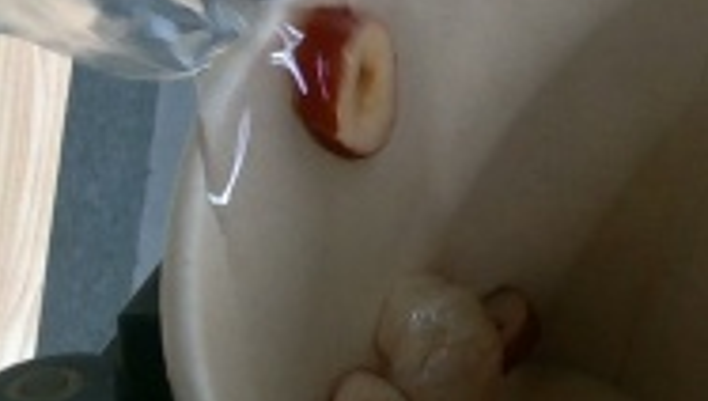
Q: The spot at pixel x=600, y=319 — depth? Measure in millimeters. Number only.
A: 142
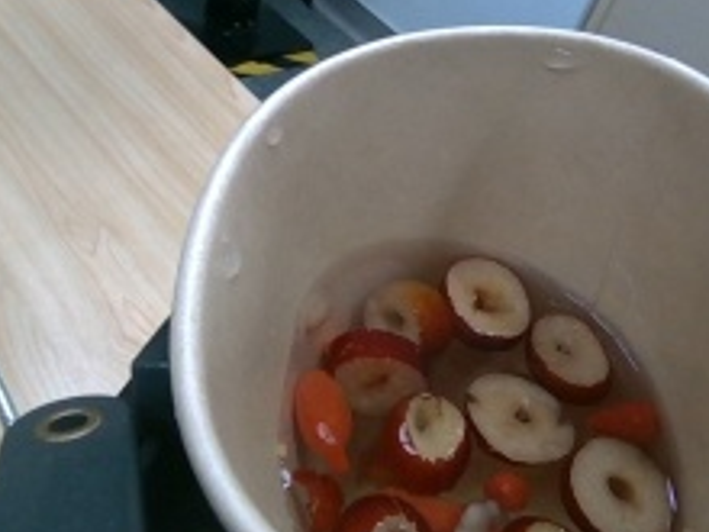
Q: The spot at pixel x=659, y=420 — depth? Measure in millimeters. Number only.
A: 109
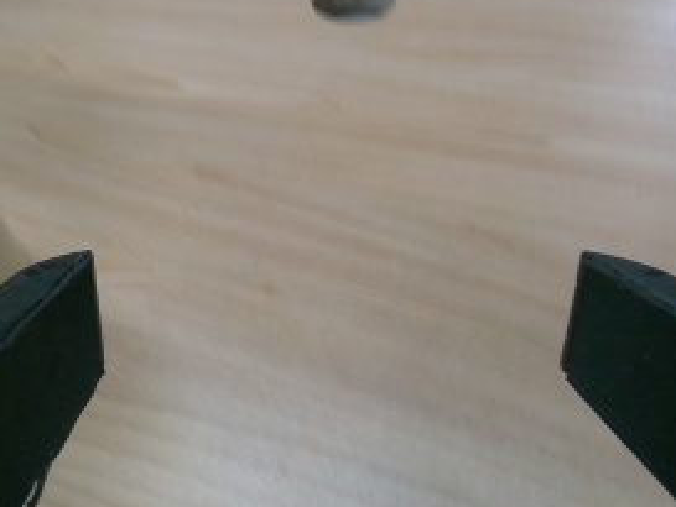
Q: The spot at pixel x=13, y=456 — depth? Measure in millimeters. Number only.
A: 64
